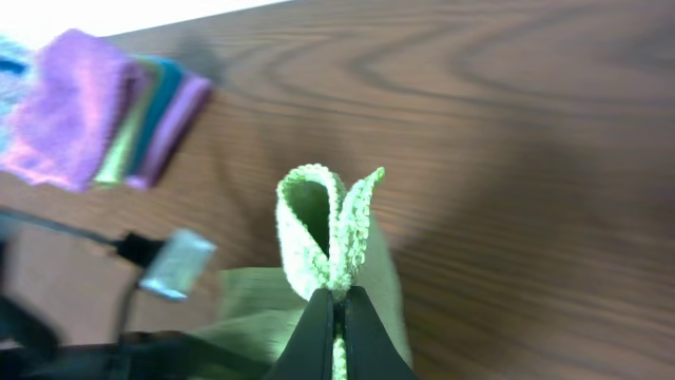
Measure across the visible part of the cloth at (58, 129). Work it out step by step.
Real size ≈ 17.1 cm
Endpoints: (32, 183), (104, 40)
Size in the image = √((104 − 32)² + (183 − 40)²) = 160 px
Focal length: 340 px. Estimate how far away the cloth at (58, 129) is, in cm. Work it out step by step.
Distance from the camera = focal length × real size ÷ size in the image = 340 × 17.1 ÷ 160 = 36.3 cm
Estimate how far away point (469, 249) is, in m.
0.219
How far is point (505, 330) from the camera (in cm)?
19.5
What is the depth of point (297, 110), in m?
0.332
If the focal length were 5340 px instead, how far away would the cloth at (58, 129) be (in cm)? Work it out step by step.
Distance from the camera = focal length × real size ÷ size in the image = 5340 × 17.1 ÷ 160 = 570.7 cm
